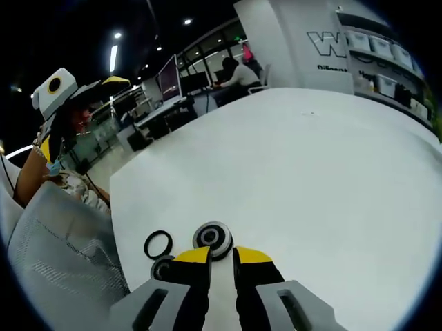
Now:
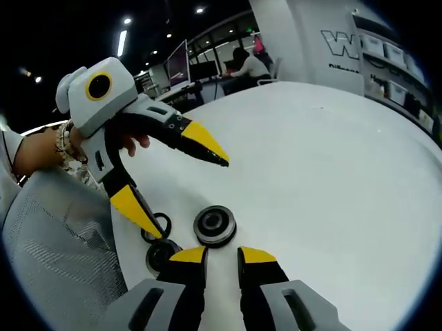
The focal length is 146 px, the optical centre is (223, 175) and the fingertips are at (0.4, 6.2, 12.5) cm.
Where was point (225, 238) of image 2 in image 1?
[223, 251]
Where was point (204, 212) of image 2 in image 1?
[202, 228]
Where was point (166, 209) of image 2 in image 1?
[166, 227]
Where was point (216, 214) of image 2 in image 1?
[213, 230]
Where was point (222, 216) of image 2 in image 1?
[218, 232]
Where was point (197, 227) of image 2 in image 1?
[196, 242]
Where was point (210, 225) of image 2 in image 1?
[208, 240]
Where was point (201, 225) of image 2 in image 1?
[199, 240]
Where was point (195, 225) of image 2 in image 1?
[194, 241]
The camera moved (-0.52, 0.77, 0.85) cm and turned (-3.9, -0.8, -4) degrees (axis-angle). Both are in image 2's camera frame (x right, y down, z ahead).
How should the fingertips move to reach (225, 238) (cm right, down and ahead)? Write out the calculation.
Same point in image 1: (223, 251)
Lens distortion: small
With the camera's turn undone = (223, 251) rotated by (3.9, 0.8, 4) degrees = (220, 239)
Shift in x = 220 − 225 = -5 px, too small to triangulate
Depth by eye ≈ 12.3 cm
Right of the camera ≈ 0.2 cm
Down from the camera ≈ 5.6 cm
From the fingertips = (right, down, depth) − fingertips = (0.2, 5.6, 12.3) − (0.4, 6.2, 12.5) = (-0.2, -0.6, -0.2) cm
Between the fingers? yes
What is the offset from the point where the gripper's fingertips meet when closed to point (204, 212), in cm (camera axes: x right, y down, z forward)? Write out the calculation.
Same point in image 1: (202, 228)
Lens distortion: small
With the camera's turn undone = (202, 228) rotated by (3.9, 0.8, 4) degrees = (201, 215)
Shift in x = 201 − 204 = -3 px, too small to triangulate
Depth by eye ≈ 14.5 cm
Right of the camera = (x − centre x) × depth / focal length = (204 − 223) × 14.5 / 146 = -1.9 cm
Down from the camera = (y − centre y) × depth / focal length = (212 − 175) × 14.5 / 146 = 3.7 cm
From the fingertips = (right, down, depth) − fingertips = (-1.9, 3.7, 14.5) − (0.4, 6.2, 12.5) = (-2.3, -2.5, 2.0) cm
Between the fingers? no
